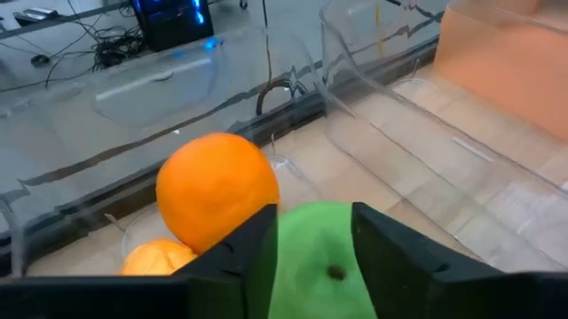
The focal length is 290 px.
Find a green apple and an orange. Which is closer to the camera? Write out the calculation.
Green apple: at (318, 266), depth ~ 11.7 cm
Orange: at (217, 190), depth ~ 15.8 cm
Depths: 11.7 < 15.8
Answer: green apple
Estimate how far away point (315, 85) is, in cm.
29.1
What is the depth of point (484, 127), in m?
0.275
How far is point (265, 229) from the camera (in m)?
0.081
